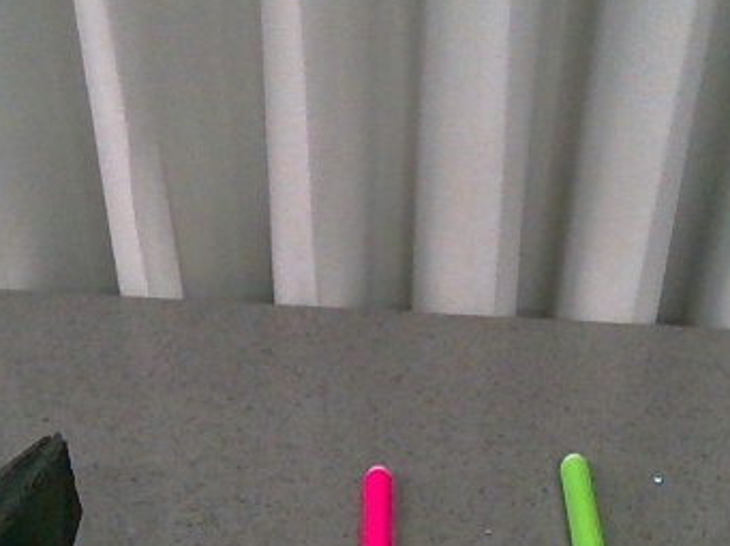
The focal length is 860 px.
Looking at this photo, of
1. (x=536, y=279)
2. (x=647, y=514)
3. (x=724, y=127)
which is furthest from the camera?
(x=536, y=279)

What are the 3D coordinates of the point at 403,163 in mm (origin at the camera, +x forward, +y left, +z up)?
(629, -28, 80)

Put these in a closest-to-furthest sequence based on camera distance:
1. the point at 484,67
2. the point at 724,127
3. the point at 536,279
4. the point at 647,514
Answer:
the point at 647,514
the point at 484,67
the point at 724,127
the point at 536,279

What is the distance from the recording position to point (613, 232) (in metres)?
0.608

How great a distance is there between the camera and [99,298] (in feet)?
2.156

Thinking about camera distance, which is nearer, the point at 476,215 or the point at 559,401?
the point at 559,401

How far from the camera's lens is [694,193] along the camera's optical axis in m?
0.626

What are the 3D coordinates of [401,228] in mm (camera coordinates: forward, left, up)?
(657, -27, 35)

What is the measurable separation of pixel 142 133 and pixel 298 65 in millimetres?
125

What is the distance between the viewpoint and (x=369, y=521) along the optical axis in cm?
43.8

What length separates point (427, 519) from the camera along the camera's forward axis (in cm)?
45.5

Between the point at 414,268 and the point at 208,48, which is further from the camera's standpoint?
the point at 414,268

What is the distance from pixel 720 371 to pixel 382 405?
9.24 inches

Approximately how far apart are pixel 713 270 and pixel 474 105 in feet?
0.757

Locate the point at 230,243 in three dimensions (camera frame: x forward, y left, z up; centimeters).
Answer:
(67.5, 10.7, 2.4)

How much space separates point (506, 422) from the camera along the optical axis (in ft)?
1.737

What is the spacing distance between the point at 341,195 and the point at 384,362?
0.125 m

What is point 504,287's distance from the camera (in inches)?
25.24

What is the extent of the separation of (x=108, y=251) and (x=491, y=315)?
318 mm

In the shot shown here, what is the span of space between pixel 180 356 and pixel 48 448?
50.5 centimetres

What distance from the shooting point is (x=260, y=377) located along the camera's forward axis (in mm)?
571

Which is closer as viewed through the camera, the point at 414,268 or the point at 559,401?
the point at 559,401

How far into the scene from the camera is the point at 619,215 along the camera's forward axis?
600mm
